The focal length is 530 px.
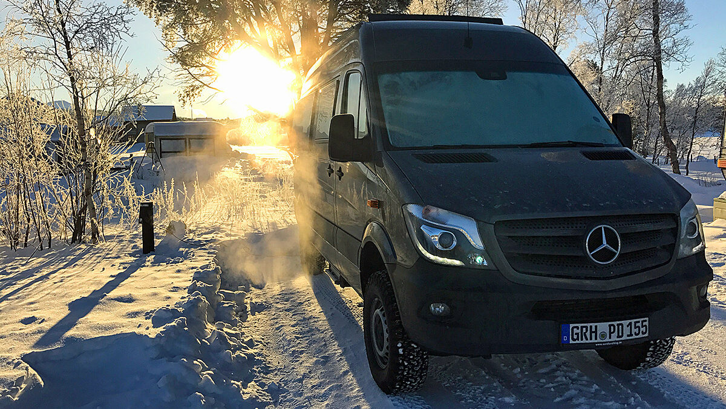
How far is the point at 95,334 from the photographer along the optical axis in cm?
388

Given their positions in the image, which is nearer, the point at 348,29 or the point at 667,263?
the point at 667,263

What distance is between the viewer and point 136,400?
3.13m

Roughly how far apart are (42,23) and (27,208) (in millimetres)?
2689

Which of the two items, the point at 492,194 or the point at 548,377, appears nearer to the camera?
the point at 492,194

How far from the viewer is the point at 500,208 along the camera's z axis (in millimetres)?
2926

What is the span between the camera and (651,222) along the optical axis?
3051 millimetres

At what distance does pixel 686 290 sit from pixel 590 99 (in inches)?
72.0

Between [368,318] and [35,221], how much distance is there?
5.84 m

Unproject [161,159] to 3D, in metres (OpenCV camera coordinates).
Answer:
(-11.61, -2.58, 30.61)

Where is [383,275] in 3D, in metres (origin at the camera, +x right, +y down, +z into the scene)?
(0.14, 0.47, 3.51)

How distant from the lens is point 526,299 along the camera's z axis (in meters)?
2.87

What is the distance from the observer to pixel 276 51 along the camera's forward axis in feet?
69.5

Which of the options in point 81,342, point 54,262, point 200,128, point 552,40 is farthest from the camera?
point 200,128

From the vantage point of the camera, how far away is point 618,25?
93.5 feet

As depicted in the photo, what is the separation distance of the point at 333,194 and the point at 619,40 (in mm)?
28875

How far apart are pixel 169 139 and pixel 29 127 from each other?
108ft

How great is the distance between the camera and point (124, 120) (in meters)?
8.27

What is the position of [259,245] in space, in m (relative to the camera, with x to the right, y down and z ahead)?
(-1.66, 0.66, 8.50)

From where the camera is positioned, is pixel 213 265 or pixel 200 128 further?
pixel 200 128

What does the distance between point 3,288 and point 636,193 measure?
18.6 feet

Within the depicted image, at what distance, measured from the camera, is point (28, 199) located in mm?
7520

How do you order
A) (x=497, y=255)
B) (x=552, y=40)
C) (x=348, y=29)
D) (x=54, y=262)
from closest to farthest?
(x=497, y=255) < (x=348, y=29) < (x=54, y=262) < (x=552, y=40)
